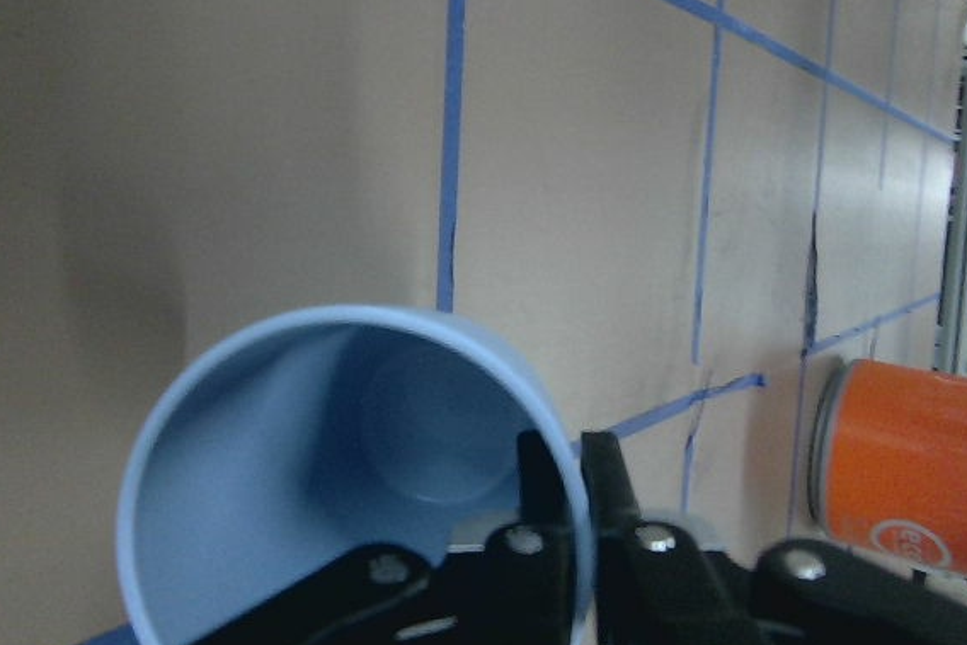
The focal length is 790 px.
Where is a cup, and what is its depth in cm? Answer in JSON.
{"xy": [334, 429], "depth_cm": 20.9}
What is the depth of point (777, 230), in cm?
48.1
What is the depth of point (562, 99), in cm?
32.7
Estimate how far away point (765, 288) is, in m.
0.474
